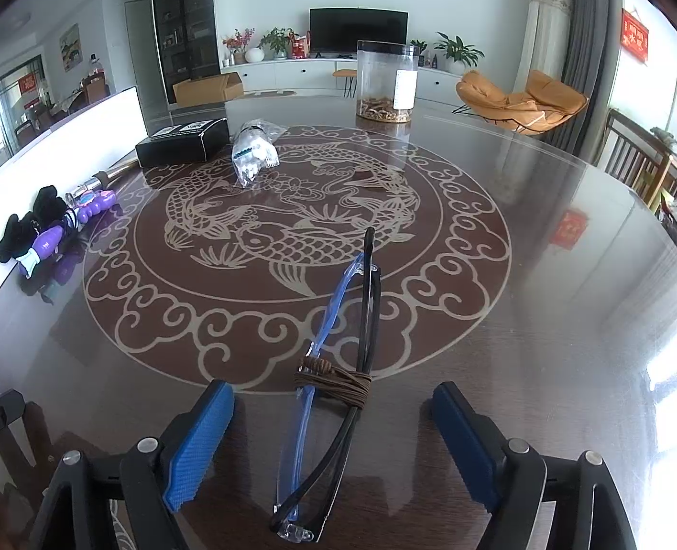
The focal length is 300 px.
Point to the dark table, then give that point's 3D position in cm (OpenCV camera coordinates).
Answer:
(541, 312), at (12.4, 2.0, 14.8)

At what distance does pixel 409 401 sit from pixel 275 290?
88 millimetres

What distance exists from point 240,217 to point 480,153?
29.0 cm

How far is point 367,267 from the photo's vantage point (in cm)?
15.9

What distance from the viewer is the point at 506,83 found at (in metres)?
1.933

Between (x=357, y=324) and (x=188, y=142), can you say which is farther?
(x=188, y=142)

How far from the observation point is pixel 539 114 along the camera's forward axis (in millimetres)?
1199

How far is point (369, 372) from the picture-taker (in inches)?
4.83

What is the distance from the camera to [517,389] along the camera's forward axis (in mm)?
116

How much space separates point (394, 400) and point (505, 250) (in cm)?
13.8

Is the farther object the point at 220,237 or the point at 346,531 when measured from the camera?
the point at 220,237

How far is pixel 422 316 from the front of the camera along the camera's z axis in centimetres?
14.5

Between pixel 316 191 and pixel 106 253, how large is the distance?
17.6 centimetres

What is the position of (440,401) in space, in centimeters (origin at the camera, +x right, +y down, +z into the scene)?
(4.0, 4.8, 10.2)

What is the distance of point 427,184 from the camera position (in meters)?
0.240

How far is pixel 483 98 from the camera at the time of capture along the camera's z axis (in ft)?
4.644

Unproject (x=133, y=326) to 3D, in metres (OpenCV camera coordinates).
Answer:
(-0.116, 0.026, 0.135)

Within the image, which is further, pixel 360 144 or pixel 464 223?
pixel 360 144
